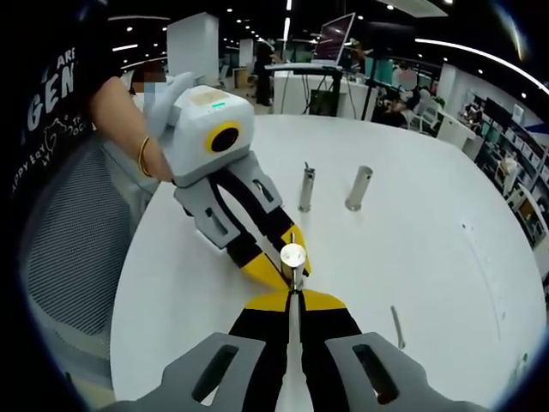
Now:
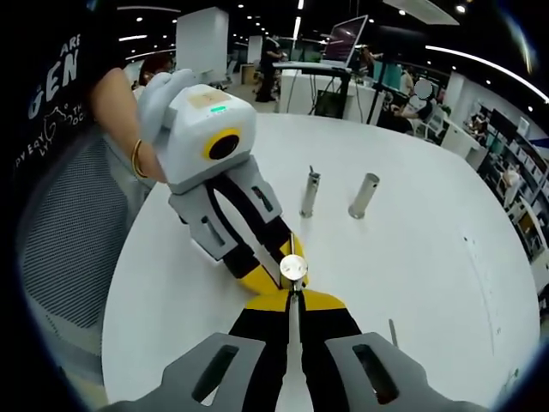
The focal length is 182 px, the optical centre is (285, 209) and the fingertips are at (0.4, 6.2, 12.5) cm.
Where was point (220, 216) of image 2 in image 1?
[223, 207]
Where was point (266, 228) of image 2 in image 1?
[267, 218]
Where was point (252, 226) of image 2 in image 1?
[254, 217]
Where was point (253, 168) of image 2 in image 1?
[253, 162]
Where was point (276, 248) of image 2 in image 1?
[278, 237]
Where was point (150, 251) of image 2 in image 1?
[156, 248]
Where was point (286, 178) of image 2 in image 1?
[283, 176]
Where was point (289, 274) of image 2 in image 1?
[289, 261]
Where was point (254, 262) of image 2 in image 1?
[256, 249]
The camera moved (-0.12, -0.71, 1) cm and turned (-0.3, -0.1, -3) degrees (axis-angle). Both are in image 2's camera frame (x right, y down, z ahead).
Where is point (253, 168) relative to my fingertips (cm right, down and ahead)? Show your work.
Match in image 1: (253, 162)
Lens distortion: small
Without the rotation = (253, 162) rotated by (0.3, 0.1, 3) degrees = (256, 159)
Parallax in y = 159 - 168 = -9 px, too small to triangulate
Depth ≈ 15.7 cm
Right of the camera ≈ -2.9 cm
Down from the camera ≈ -3.7 cm
Offset = (right, down, depth) - fingertips = (-2.9, -3.7, 15.7) - (0.4, 6.2, 12.5) = (-3.3, -9.9, 3.2) cm
If I closed now, would that point be between the fingertips? no
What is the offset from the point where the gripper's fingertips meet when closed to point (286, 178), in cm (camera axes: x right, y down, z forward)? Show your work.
Match in image 1: (283, 176)
Lens distortion: small
Without the rotation = (283, 176) rotated by (0.3, 0.1, 3) degrees = (285, 175)
Parallax in y = 175 - 178 = -3 px, too small to triangulate
Depth ≈ 28.7 cm
Right of the camera ≈ 0.0 cm
Down from the camera ≈ -5.0 cm
Offset = (right, down, depth) - fingertips = (0.0, -5.0, 28.7) - (0.4, 6.2, 12.5) = (-0.4, -11.2, 16.2) cm
If I closed now, would that point be between the fingertips? no
